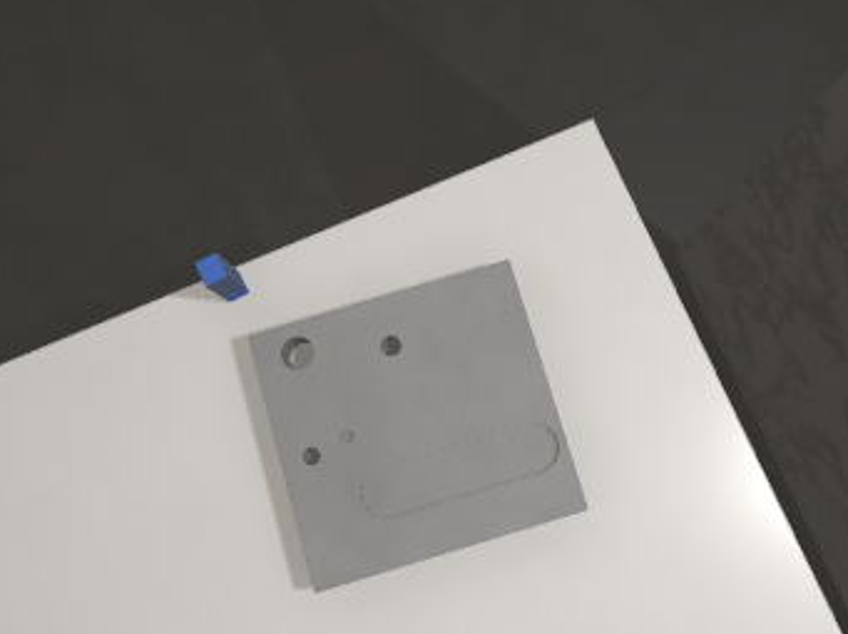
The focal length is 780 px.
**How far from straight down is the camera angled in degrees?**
11 deg

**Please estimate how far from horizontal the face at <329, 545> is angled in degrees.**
0 deg

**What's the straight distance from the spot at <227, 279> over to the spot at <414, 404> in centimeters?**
15 centimeters

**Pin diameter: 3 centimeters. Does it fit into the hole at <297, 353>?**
nope

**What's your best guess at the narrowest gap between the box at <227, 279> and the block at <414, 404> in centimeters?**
3 centimeters

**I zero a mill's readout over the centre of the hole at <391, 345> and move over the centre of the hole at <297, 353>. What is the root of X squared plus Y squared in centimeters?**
6 centimeters

